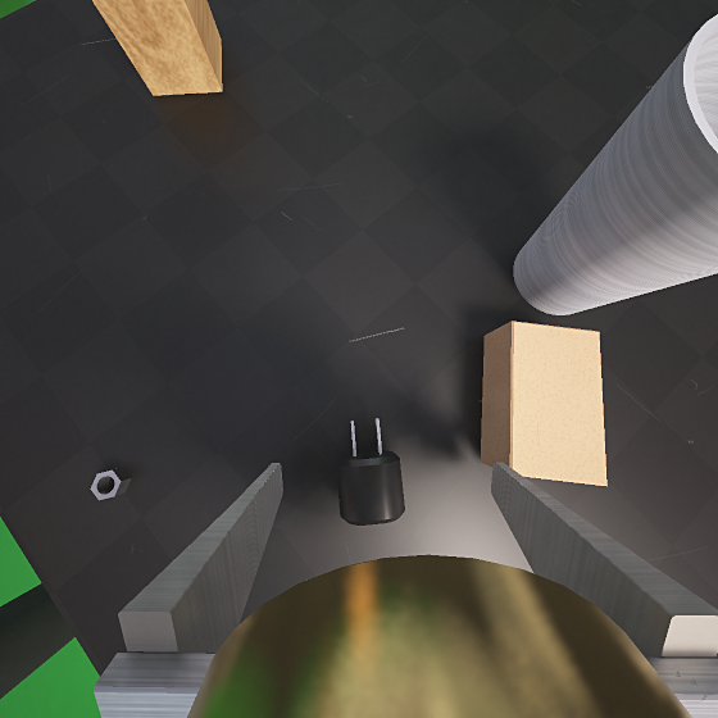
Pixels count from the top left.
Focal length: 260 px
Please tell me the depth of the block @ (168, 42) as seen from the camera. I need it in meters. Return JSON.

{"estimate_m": 0.158}

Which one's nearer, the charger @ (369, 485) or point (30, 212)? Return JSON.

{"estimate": "charger @ (369, 485)"}

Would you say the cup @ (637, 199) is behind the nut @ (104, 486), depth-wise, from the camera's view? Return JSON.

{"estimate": false}

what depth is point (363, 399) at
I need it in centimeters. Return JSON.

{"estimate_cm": 14.9}

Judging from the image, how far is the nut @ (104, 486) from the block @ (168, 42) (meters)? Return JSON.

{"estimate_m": 0.256}

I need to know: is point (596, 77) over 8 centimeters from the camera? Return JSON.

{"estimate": true}

